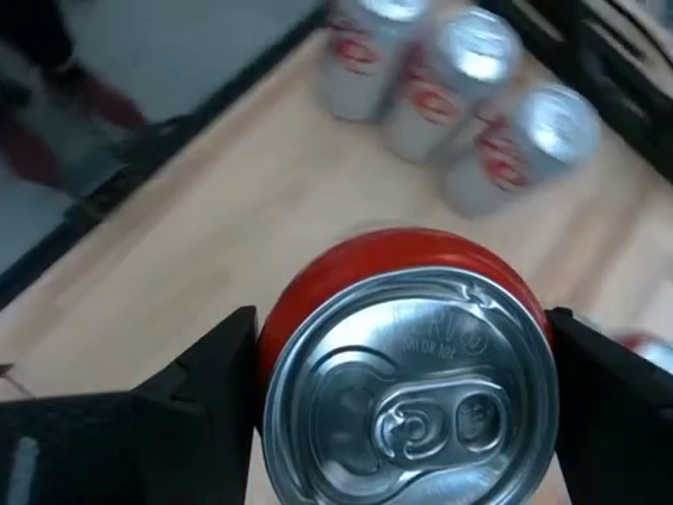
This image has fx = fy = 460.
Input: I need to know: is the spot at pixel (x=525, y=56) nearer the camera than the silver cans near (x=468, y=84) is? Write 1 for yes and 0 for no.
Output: 0
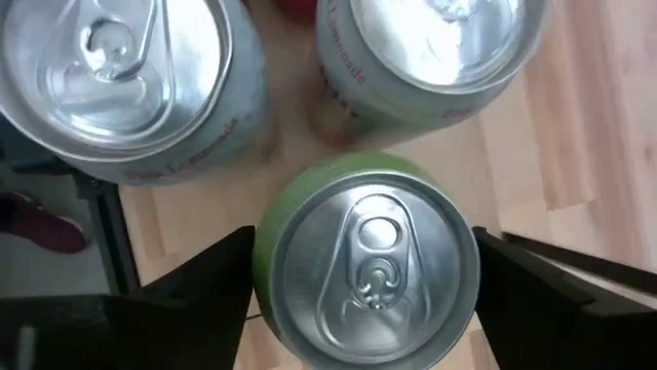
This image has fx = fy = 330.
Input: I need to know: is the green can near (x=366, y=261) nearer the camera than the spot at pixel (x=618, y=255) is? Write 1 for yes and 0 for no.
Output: 1
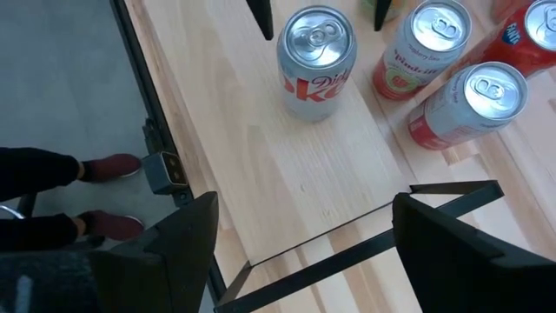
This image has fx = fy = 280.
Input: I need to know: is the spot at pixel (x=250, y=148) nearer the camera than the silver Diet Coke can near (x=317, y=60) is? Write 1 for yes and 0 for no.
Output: 0
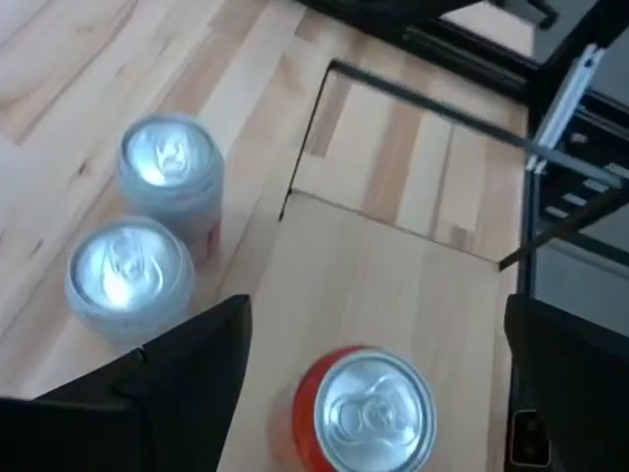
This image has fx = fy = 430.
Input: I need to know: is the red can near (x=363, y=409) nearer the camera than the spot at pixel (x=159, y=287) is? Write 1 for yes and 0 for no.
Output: 1
